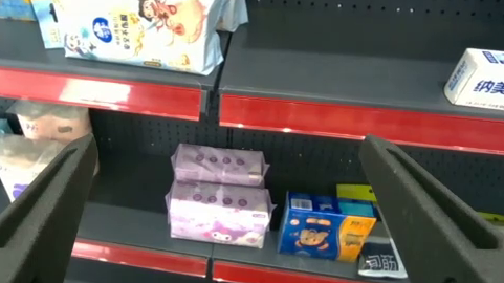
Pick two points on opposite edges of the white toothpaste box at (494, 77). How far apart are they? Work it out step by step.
Real size ≈ 6.4 cm
Edges: (491, 108), (497, 51)
Size in the image = √((497 − 491)² + (108 − 51)²) = 57 px
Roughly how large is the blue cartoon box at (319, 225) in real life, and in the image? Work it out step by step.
Real size ≈ 15.7 cm
Edges: (283, 221), (367, 232)
Size in the image = √((367 − 283)² + (232 − 221)²) = 85 px
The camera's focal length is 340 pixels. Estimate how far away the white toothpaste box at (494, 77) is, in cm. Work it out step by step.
Depth = focal length × real size ÷ size in the image = 340 × 6.4 ÷ 57 = 38.2 cm
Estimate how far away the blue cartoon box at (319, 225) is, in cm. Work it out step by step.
Depth = focal length × real size ÷ size in the image = 340 × 15.7 ÷ 85 = 62.8 cm
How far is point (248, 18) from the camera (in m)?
0.590
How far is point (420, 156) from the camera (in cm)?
78.8
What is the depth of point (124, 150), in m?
0.933
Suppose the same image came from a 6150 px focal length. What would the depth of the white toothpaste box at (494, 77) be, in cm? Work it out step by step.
Depth = focal length × real size ÷ size in the image = 6150 × 6.4 ÷ 57 = 690.5 cm
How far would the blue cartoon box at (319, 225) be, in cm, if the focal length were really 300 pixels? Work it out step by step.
Depth = focal length × real size ÷ size in the image = 300 × 15.7 ÷ 85 = 55.4 cm
